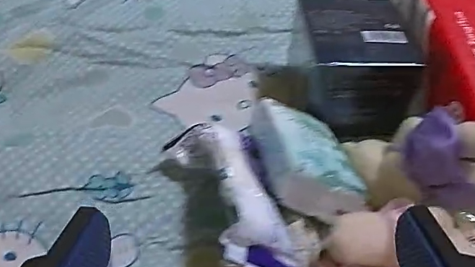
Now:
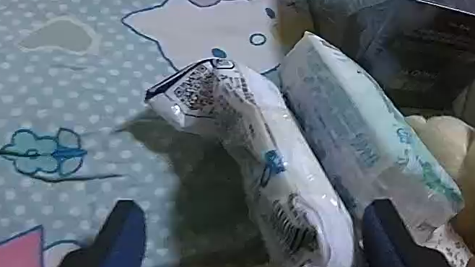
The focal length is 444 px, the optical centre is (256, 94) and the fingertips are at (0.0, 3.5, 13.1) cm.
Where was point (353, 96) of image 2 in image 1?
[281, 136]
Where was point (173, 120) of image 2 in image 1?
[180, 162]
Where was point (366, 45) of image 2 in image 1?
[312, 97]
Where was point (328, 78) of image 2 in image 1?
[269, 126]
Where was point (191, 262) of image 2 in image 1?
[199, 243]
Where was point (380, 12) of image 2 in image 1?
[313, 75]
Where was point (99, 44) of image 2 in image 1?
[137, 121]
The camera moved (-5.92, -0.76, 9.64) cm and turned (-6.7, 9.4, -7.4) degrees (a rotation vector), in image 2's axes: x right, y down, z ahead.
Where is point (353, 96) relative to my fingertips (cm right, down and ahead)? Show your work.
In image 1: (281, 136)
Lens distortion: small
With the camera's turn undone = (281, 136) rotated by (6.7, -9.4, 7.4) degrees = (206, 82)
Shift in x = 206 - 353 = -147 px
Pixels from centre = 206 - 256 = -50 px
Depth = (focal length * move right - pixels from centre * move ahead) / shift = (444 * (-5.92) - (-50) * 9.64) / (-147) = (-2628.48 - (-482)) / (-147) = -2146.48 / (-147) = 14.6 cm
Right of the camera = (x - centre x) * depth / focal length = (353 - 256) * 14.6 / 444 = 3.2 cm
Down from the camera = (y - centre y) * depth / focal length = (96 - 94) * 14.6 / 444 = 0.1 cm
Offset = (right, down, depth) - fingertips = (3.2, 0.1, 14.6) - (0.0, 3.5, 13.1) = (3.2, -3.4, 1.5) cm
If I closed now, would that point be between the fingertips? no
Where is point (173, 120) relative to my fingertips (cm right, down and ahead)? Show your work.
In image 1: (180, 162)
Lens distortion: small
With the camera's turn undone = (180, 162) rotated by (6.7, -9.4, 7.4) degrees = (98, 96)
Shift in x = 98 - 173 = -75 px
Pixels from centre = 98 - 256 = -158 px
Depth = (focal length * move right - pixels from centre * move ahead) / shift = (444 * (-5.92) - (-158) * 9.64) / (-75) = (-2628.48 - (-1523.12)) / (-75) = -1105.36 / (-75) = 14.7 cm
Right of the camera = (x - centre x) * depth / focal length = (173 - 256) * 14.7 / 444 = -2.7 cm
Down from the camera = (y - centre y) * depth / focal length = (120 - 94) * 14.7 / 444 = 0.9 cm
Offset = (right, down, depth) - fingertips = (-2.7, 0.9, 14.7) - (0.0, 3.5, 13.1) = (-2.7, -2.6, 1.6) cm
If I closed now, would that point be between the fingertips? no
